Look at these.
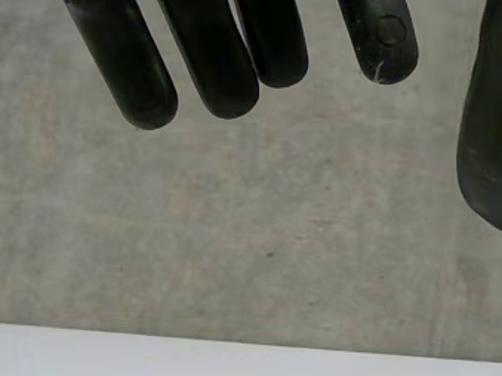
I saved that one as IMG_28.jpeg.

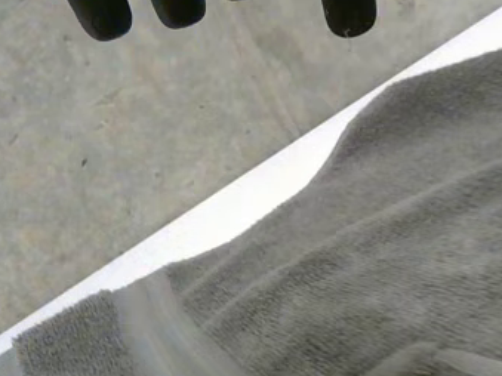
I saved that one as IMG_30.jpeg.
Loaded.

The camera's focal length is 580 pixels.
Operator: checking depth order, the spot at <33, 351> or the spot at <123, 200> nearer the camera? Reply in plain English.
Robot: It's the spot at <33, 351>.
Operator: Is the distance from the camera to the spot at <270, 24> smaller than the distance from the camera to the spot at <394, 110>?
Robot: no
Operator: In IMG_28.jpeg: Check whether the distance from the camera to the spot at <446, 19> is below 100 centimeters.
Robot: yes
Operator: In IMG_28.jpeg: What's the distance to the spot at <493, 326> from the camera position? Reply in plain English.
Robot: The spot at <493, 326> sits about 66.6 centimeters away.
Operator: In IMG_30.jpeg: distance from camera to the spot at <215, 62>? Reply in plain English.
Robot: Estimated at 63.1 centimeters.
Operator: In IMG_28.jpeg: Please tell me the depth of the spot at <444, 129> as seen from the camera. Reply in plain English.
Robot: 64.5 centimeters from the camera.
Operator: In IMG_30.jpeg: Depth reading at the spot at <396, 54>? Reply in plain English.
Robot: Approximately 69.7 centimeters.
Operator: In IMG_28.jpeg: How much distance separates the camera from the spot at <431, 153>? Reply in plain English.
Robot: 64.7 centimeters from the camera.
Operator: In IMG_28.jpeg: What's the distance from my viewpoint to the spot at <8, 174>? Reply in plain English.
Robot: Depth: 64.3 centimeters.
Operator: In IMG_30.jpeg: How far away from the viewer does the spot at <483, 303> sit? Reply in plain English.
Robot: 21.4 centimeters or so.
